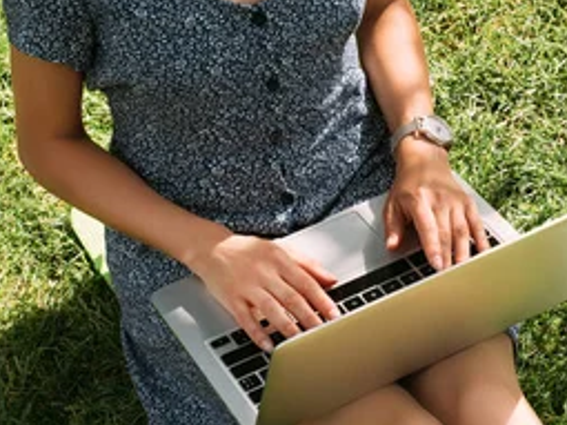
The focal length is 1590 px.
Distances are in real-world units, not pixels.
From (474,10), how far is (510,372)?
148 centimetres

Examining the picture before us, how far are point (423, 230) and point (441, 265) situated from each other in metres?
0.08

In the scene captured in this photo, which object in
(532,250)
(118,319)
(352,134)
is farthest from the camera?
(118,319)

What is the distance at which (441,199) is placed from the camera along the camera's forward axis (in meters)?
2.80

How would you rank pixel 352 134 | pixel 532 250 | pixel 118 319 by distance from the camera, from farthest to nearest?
pixel 118 319 > pixel 352 134 > pixel 532 250

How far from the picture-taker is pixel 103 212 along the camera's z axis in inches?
111

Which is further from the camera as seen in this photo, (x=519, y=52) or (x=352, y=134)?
(x=519, y=52)

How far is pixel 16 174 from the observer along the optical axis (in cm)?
386

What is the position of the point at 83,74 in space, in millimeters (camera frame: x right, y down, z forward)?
(-343, -238, 2772)

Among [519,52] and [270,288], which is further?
[519,52]

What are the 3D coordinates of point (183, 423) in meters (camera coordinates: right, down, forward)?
(-0.19, 0.40, 3.08)

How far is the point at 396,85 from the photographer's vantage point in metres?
3.01

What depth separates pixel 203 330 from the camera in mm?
2752

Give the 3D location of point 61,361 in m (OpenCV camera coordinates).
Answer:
(-0.48, 0.32, 3.51)

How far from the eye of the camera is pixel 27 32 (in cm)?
263

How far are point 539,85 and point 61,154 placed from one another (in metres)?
1.51

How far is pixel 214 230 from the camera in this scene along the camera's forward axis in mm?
2789

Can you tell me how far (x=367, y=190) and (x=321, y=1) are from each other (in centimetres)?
43

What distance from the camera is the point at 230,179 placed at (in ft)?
9.51

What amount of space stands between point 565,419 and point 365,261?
756mm

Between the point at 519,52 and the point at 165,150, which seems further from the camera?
the point at 519,52

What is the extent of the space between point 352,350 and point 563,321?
3.72 feet

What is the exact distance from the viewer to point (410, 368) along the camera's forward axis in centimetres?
277
